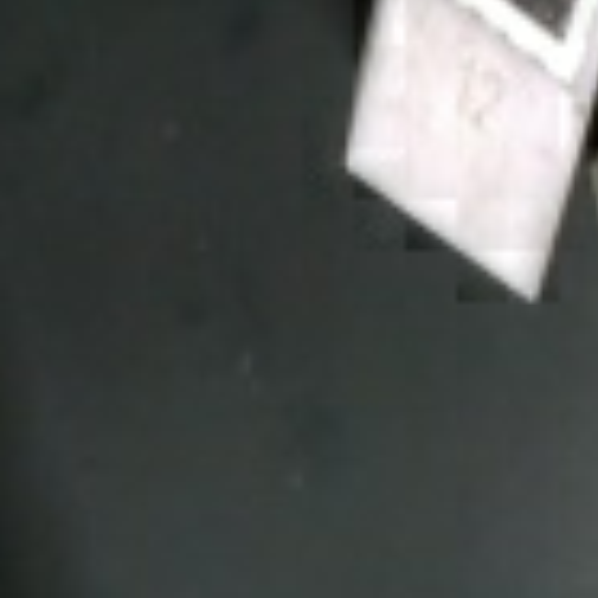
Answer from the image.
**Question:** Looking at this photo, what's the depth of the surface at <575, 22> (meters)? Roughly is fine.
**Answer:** 0.14 meters

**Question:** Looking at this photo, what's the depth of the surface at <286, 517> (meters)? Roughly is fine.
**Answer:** 0.19 meters

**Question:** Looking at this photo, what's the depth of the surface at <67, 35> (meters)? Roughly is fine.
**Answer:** 0.18 meters

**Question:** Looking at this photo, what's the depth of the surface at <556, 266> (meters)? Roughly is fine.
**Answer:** 0.18 meters

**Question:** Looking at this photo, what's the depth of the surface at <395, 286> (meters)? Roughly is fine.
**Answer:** 0.18 meters

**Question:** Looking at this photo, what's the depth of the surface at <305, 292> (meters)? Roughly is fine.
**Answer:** 0.18 meters

